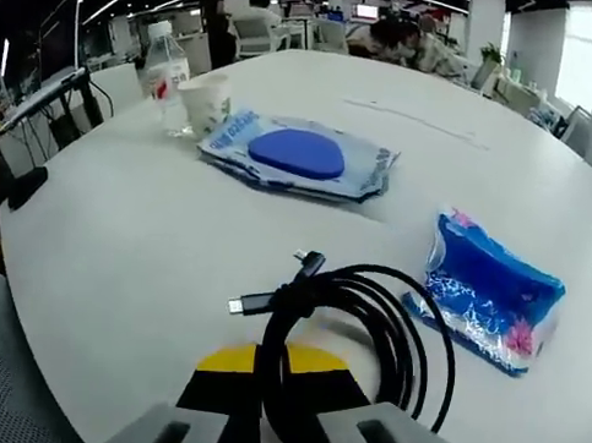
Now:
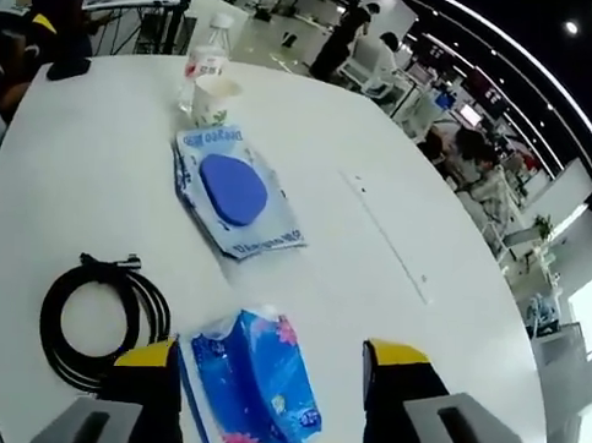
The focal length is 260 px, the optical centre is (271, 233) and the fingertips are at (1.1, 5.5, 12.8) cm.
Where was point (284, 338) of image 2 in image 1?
[468, 222]
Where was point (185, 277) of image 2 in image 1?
[350, 244]
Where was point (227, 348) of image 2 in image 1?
[447, 267]
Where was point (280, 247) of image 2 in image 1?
[389, 165]
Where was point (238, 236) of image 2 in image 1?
[352, 180]
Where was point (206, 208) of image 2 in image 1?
[299, 179]
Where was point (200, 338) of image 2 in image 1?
[426, 276]
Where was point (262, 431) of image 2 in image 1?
[520, 306]
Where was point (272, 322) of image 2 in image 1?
[453, 216]
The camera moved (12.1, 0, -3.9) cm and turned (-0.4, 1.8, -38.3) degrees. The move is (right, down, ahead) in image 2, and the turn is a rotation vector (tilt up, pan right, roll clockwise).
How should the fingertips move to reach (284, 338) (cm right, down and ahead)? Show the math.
In image 1: (468, 222)
Lens distortion: too large to triangulate
Depth by eye ≈ 21.8 cm
Right of the camera ≈ 1.2 cm
Down from the camera ≈ 9.4 cm
Offset = (right, down, depth) − fingertips = (1.2, 9.4, 21.8) − (1.1, 5.5, 12.8) = (0.1, 3.9, 9.0) cm
Between the fingers? no
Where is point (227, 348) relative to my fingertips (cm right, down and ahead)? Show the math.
In image 1: (447, 267)
Lens distortion: too large to triangulate
Depth by eye ≈ 19.5 cm
Right of the camera ≈ -3.6 cm
Down from the camera ≈ 9.4 cm
Offset = (right, down, depth) − fingertips = (-3.6, 9.4, 19.5) − (1.1, 5.5, 12.8) = (-4.7, 3.9, 6.7) cm
Between the fingers? no
